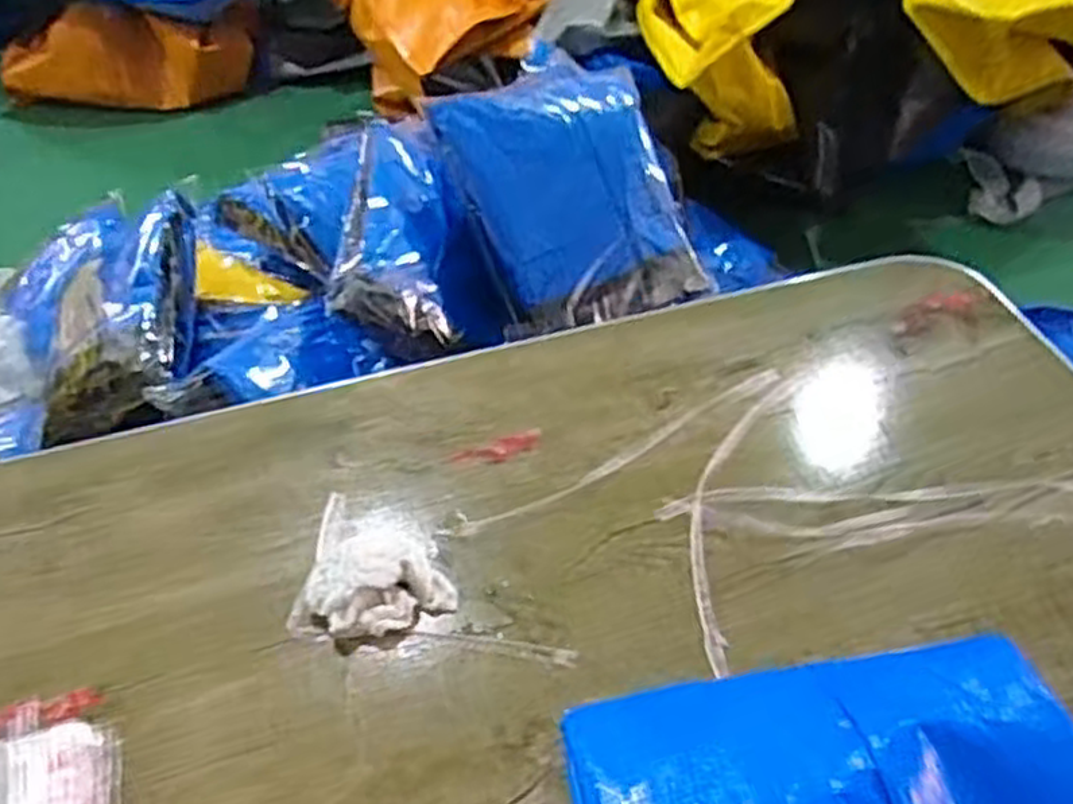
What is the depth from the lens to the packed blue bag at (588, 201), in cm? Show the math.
Edge pixels: (524, 75), (611, 320)
True size across the view: about 28.9 cm
Size in the image = sqrt((611 - 524)^2 + (320 - 75)^2) = 260 px
Focal length: about 930 px
Distance = focal length * true size / size in the image = 930 * 28.9 / 260 = 103.4 cm
